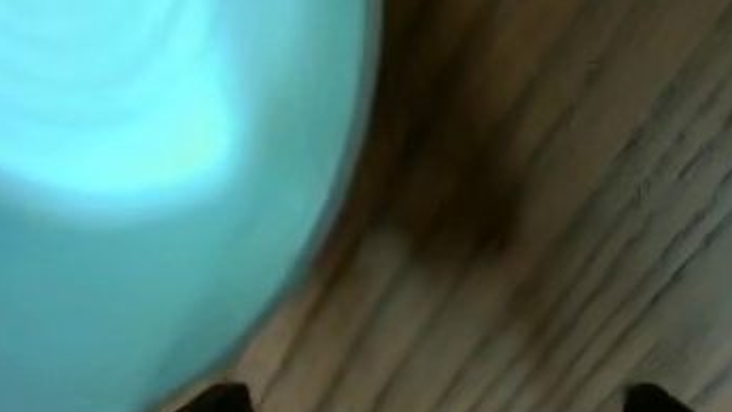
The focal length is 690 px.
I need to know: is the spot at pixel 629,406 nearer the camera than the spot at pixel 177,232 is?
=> Yep.
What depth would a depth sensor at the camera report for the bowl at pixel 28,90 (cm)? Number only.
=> 12.6
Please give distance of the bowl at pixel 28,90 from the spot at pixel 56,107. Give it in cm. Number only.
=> 0.6
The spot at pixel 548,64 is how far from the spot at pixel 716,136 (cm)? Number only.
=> 3.2
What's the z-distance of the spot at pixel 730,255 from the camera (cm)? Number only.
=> 12.0
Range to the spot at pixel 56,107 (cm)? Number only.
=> 12.6
